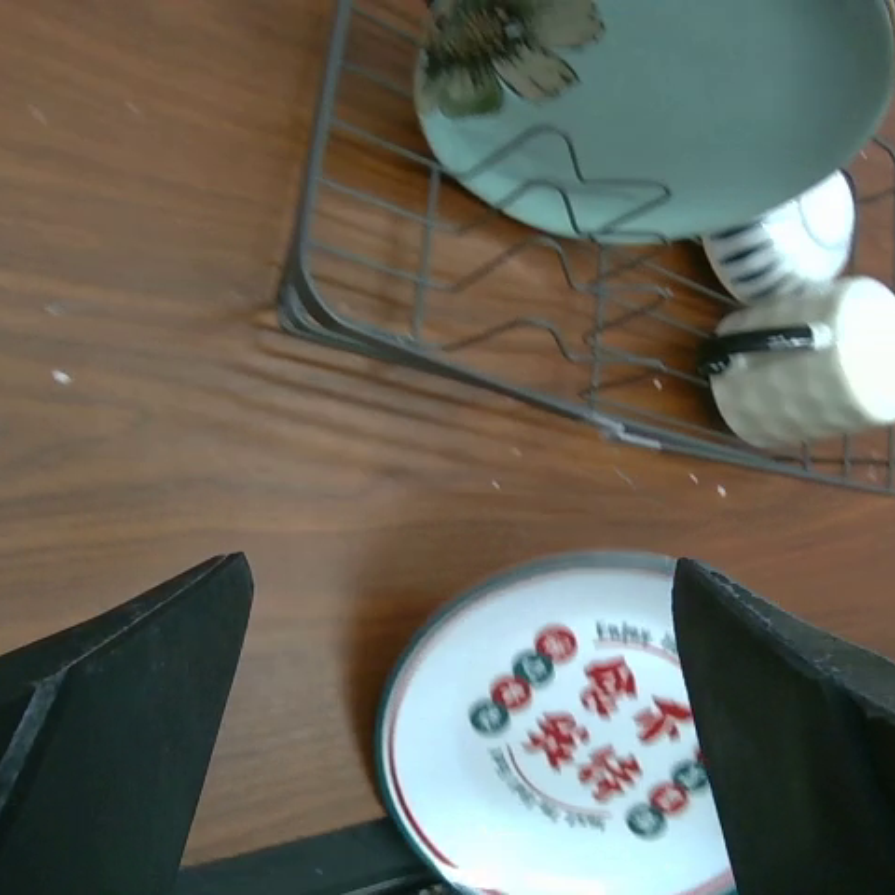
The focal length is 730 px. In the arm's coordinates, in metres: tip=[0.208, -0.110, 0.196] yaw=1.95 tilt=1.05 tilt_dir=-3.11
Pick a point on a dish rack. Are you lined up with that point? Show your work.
Dish rack: at (409, 275)
Spot straight below the gripper: (239, 552)
Error right in the picture ~ 0.075 m
Error up in the picture ~ 0.136 m
Picture right, in the arm's axes = (cos(yaw), sin(yaw)) = (cos(1.95), sin(1.95)) = (-0.370, 0.929)
Picture up, in the arm's axes = (-sin(yaw), cos(yaw)) = (-0.929, -0.370)
Move = error right * picture right + error up * picture up = 0.075 * (-0.370, 0.929) + 0.136 * (-0.929, -0.370) = (-0.154, 0.019) m
Goal = tip + move = (0.208, -0.110) + (-0.154, 0.019) = (0.054, -0.091) m
Length of the move = sqrt((-0.154)**2 + 0.019**2) = 0.155 m
Lined up (within 0.02 m)? 0.155 >= 0.02, so no
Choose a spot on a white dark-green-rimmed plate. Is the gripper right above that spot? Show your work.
White dark-green-rimmed plate: at (543, 772)
Spot straight below the gripper: (239, 552)
Error right in the picture ~ 0.137 m
Error up in the picture ~ -0.104 m
Picture right, in the arm's axes = (cos(yaw), sin(yaw)) = (cos(1.95), sin(1.95)) = (-0.370, 0.929)
Picture up, in the arm's axes = (-sin(yaw), cos(yaw)) = (-0.929, -0.370)
Move = error right * picture right + error up * picture up = 0.137 * (-0.370, 0.929) + (-0.104) * (-0.929, -0.370) = (0.046, 0.166) m
Goal = tip + move = (0.208, -0.110) + (0.046, 0.166) = (0.254, 0.056) m
Length of the move = sqrt(0.046**2 + 0.166**2) = 0.172 m
Lined up (within 0.02 m)? 0.172 >= 0.02, so no
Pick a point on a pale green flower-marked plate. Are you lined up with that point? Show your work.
Pale green flower-marked plate: at (700, 110)
Spot straight below the gripper: (239, 552)
Error right in the picture ~ 0.155 m
Error up in the picture ~ 0.190 m
Picture right, in the arm's axes = (cos(yaw), sin(yaw)) = (cos(1.95), sin(1.95)) = (-0.370, 0.929)
Picture up, in the arm's axes = (-sin(yaw), cos(yaw)) = (-0.929, -0.370)
Move = error right * picture right + error up * picture up = 0.155 * (-0.370, 0.929) + 0.190 * (-0.929, -0.370) = (-0.234, 0.074) m
Goal = tip + move = (0.208, -0.110) + (-0.234, 0.074) = (-0.026, -0.036) m
Length of the move = sqrt((-0.234)**2 + 0.074**2) = 0.245 m
Lined up (within 0.02 m)? 0.245 >= 0.02, so no
